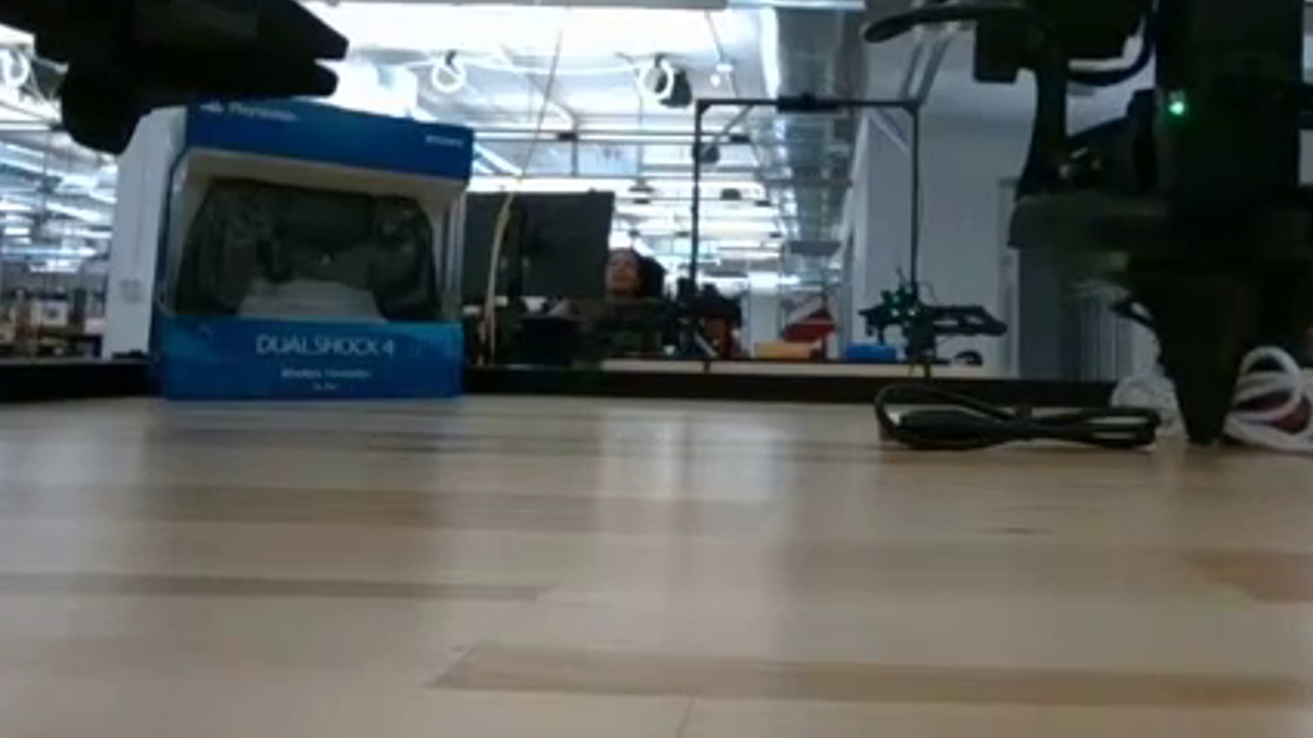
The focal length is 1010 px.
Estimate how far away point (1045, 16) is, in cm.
40.0
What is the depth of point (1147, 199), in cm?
35.5
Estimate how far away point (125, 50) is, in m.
0.425
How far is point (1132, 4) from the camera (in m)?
0.394
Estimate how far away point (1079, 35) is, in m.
0.403
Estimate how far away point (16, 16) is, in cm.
38.7
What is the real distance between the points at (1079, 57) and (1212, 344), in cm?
12.7
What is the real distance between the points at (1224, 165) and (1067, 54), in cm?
7.7
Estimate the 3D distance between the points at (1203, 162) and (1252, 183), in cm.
2.0
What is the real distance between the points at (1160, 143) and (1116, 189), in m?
0.071
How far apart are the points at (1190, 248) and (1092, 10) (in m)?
0.101
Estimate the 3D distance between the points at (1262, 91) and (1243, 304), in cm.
8.1
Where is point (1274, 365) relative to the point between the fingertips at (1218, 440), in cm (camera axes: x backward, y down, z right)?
1.0, -3.2, 1.8
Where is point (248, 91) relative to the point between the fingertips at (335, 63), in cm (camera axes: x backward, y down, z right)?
0.5, 1.3, -3.6
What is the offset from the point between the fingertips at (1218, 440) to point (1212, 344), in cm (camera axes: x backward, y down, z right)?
2.4, -4.1, -1.2
